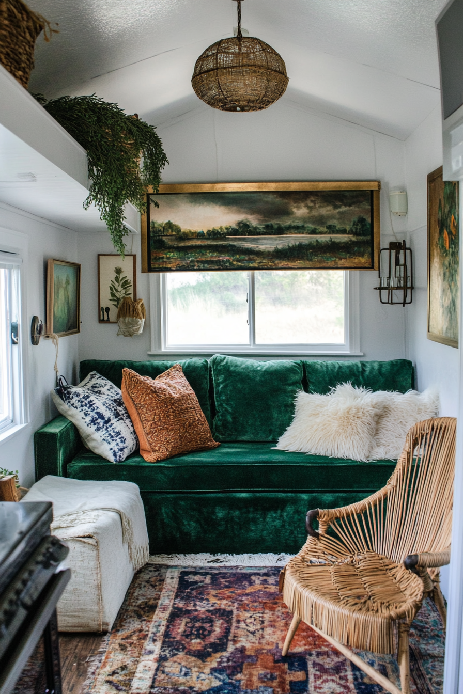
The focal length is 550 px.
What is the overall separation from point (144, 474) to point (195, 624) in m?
0.89

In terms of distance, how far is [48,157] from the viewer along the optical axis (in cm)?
197

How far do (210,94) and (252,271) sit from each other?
1.59m

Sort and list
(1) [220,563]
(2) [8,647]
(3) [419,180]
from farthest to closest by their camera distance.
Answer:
(3) [419,180] → (1) [220,563] → (2) [8,647]

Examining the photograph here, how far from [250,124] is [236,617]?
3.15 meters

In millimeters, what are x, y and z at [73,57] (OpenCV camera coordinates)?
(-709, -1300, 2455)

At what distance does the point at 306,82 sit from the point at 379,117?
530 millimetres

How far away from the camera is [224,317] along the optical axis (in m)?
4.09

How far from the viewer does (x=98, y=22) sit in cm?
231

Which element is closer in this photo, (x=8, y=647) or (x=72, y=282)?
(x=8, y=647)

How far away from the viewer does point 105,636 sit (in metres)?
2.31

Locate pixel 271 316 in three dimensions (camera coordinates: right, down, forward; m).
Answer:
(0.30, -0.22, 4.05)

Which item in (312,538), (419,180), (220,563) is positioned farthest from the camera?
(419,180)

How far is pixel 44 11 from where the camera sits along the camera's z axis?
210cm

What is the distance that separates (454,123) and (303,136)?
100 inches

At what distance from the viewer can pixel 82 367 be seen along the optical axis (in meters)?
3.83

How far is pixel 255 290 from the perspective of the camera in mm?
4047

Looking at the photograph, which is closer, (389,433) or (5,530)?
(5,530)

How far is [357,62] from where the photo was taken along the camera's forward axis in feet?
9.37

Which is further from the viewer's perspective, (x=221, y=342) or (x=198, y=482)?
(x=221, y=342)

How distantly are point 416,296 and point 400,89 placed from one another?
51.3 inches

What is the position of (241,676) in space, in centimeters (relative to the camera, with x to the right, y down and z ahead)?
(4, 125, 207)

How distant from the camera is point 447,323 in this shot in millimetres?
2920
